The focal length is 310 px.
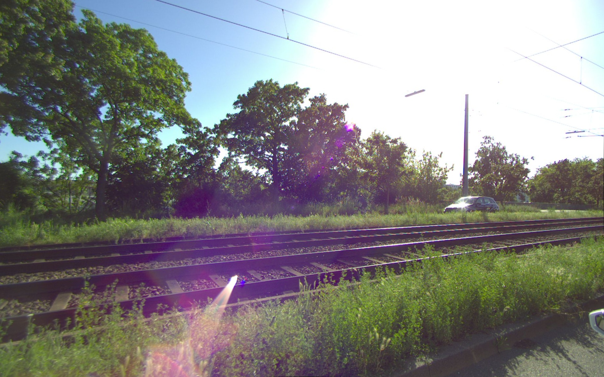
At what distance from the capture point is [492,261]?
499 centimetres

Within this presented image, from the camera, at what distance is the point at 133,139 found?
65.2 feet

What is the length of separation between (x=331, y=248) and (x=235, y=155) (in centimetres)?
2103

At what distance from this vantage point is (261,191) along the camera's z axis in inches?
1004

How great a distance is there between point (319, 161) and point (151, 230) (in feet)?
66.2

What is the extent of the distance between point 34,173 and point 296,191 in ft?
74.2

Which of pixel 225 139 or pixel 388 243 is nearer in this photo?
pixel 388 243

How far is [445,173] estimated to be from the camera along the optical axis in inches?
1529

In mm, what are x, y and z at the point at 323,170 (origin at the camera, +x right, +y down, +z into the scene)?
(1800, -1822, 28731)

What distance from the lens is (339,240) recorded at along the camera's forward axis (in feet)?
28.9

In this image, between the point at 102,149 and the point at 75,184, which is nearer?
the point at 102,149

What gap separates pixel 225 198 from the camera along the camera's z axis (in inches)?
939

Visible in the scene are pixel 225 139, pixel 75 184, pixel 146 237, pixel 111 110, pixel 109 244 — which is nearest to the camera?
pixel 109 244

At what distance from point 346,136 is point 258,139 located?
871cm

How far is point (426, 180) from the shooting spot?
3713 centimetres

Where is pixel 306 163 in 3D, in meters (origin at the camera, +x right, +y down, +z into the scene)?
(0.20, -2.34, 27.96)

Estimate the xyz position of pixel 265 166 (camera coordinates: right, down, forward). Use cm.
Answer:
(-329, -200, 2596)

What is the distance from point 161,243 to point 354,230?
20.6ft

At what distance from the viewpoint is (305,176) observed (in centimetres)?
2678

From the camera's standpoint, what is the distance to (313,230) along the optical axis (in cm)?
1086

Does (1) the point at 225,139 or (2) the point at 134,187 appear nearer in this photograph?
(2) the point at 134,187

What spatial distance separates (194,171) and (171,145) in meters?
4.40

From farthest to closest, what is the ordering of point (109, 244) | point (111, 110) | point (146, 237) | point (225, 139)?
point (225, 139)
point (111, 110)
point (146, 237)
point (109, 244)
